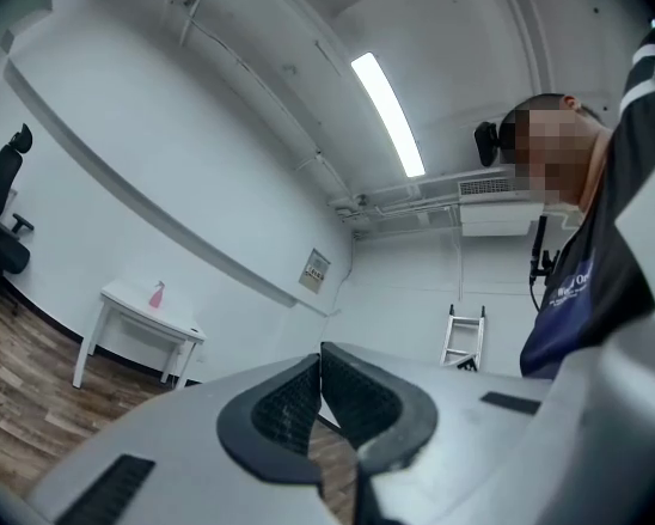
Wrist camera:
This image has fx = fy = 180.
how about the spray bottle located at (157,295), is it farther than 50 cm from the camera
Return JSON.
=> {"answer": true}
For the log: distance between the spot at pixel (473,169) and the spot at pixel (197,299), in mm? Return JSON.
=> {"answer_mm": 3681}
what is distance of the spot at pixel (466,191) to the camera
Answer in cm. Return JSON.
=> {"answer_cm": 168.7}
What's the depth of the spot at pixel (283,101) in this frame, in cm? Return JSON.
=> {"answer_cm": 157.1}
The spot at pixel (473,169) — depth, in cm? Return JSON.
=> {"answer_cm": 185.1}
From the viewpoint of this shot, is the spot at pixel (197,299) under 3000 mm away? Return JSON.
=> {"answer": true}
